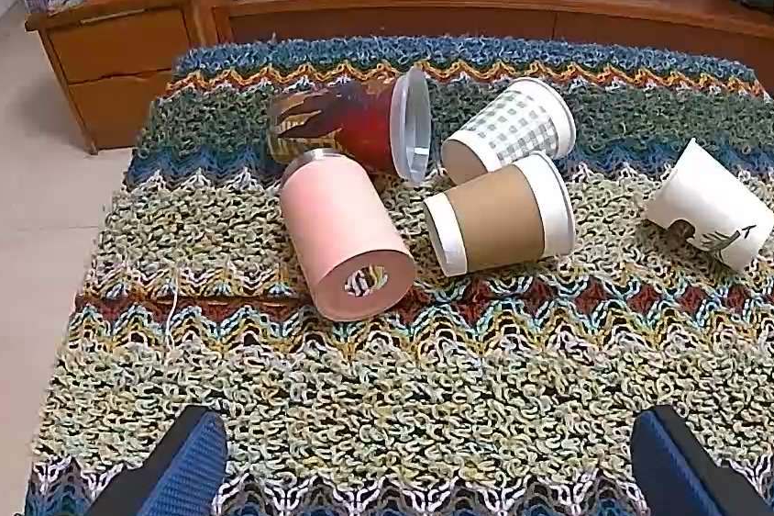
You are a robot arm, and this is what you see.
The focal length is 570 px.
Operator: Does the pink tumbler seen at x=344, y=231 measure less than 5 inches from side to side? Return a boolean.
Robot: True
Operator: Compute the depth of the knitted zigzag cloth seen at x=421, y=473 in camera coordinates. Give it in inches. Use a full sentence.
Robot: The distance between the lens and the knitted zigzag cloth seen at x=421, y=473 is 11.8 inches.
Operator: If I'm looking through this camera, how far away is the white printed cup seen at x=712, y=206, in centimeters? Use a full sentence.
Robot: The estimated depth of the white printed cup seen at x=712, y=206 from the camera is 35.5 centimeters.
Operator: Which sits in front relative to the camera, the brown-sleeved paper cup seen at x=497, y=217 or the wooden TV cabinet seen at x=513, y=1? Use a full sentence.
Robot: Of the brown-sleeved paper cup seen at x=497, y=217 and the wooden TV cabinet seen at x=513, y=1, the lower depth value goes to the brown-sleeved paper cup.
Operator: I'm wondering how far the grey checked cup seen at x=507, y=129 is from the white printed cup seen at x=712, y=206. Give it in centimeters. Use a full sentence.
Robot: The white printed cup seen at x=712, y=206 and the grey checked cup seen at x=507, y=129 are 15.5 centimeters apart.
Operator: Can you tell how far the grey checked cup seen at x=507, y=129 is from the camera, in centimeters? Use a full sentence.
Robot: In camera coordinates, the grey checked cup seen at x=507, y=129 has a depth of 39.0 centimeters.
